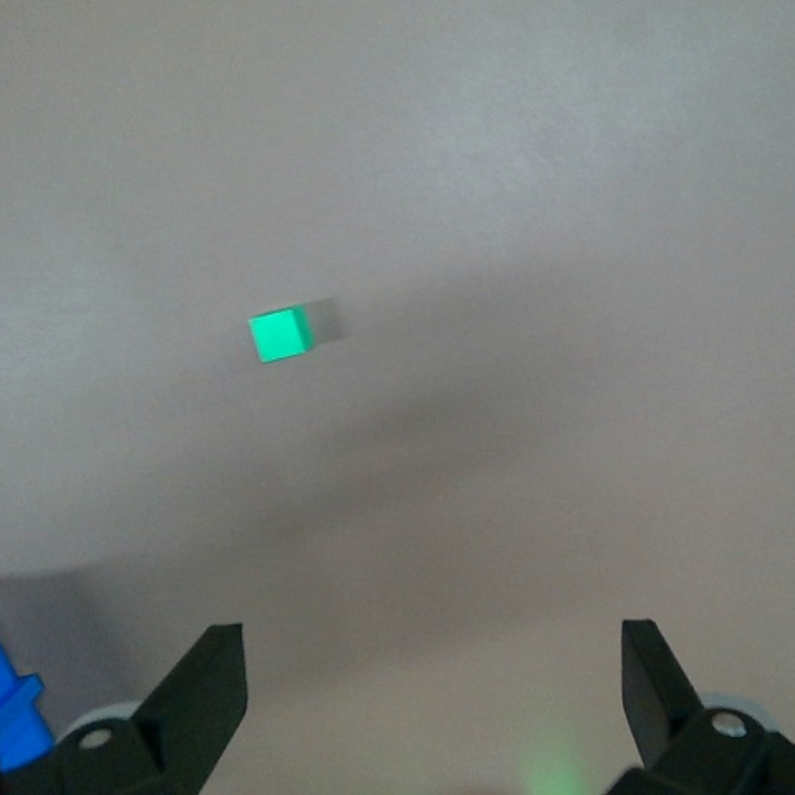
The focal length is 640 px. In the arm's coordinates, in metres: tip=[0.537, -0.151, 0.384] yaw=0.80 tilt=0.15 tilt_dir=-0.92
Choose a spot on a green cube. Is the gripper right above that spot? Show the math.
Green cube: at (282, 332)
Spot straight below the gripper: (467, 352)
Gap right in the picture ≈ -0.142 m
Gap up in the picture ≈ 0.025 m
Picture right, in the arm's axes = (cos(yaw), sin(yaw)) = (cos(0.80), sin(0.80)) = (0.697, 0.717)
Picture up, in the arm's axes = (-sin(yaw), cos(yaw)) = (-0.717, 0.697)
Move = gap right · picture right + gap up · picture up = -0.142 · (0.697, 0.717) + 0.025 · (-0.717, 0.697) = (-0.117, -0.084) m
Goal = tip + move = (0.537, -0.151) + (-0.117, -0.084) = (0.420, -0.235) m
Distance to move = √((-0.117)² + (-0.084)²) = 0.144 m
Lined up (within 0.02 m)? 0.144 ≥ 0.02, so no
